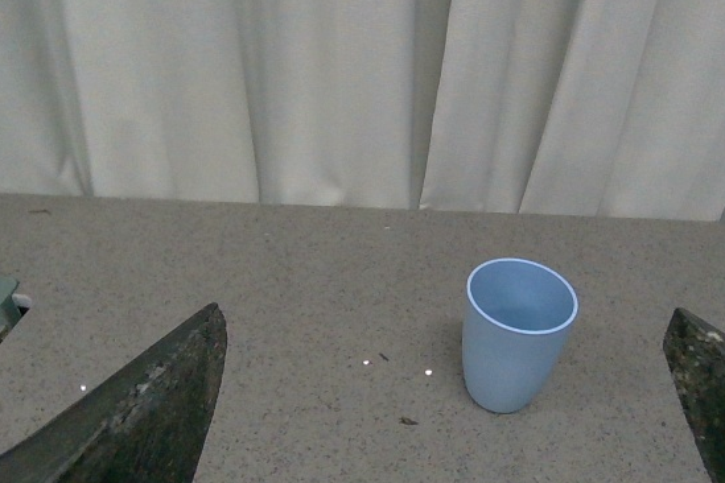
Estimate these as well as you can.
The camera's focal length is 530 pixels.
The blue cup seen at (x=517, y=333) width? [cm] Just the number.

7.3

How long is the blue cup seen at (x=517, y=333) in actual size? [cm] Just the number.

11.7

